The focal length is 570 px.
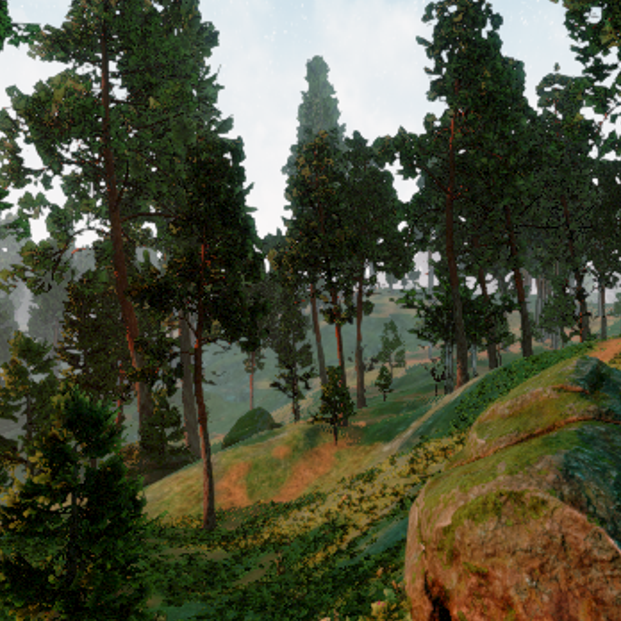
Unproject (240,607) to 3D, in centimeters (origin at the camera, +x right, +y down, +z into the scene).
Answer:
(-264, 1145, 2229)

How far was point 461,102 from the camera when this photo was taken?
4713 cm

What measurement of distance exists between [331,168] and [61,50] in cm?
3496

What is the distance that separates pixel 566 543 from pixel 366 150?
62.4 m

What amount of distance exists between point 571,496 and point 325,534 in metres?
25.4

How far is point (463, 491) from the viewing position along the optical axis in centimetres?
436

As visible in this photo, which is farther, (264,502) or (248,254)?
(264,502)

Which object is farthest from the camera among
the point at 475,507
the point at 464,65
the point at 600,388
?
the point at 464,65

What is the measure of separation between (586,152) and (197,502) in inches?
1609

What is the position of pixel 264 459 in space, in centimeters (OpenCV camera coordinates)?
(-320, 1094, 4238)

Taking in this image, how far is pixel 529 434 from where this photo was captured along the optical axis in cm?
558

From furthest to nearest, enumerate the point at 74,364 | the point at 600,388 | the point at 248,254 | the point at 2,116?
the point at 74,364
the point at 2,116
the point at 248,254
the point at 600,388

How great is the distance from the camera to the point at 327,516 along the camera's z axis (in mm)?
29686

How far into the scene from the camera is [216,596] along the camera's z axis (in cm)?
2398

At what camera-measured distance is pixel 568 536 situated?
12.0 feet

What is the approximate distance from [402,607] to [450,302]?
4457 cm

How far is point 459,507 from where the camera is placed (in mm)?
4277

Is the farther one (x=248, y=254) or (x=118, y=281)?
(x=118, y=281)

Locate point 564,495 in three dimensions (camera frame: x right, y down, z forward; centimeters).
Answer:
(177, 128, 384)

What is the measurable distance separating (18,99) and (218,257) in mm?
30958

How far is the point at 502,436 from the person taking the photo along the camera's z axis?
582 centimetres

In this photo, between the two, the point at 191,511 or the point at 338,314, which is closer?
the point at 191,511

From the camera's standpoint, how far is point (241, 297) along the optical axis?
35574mm
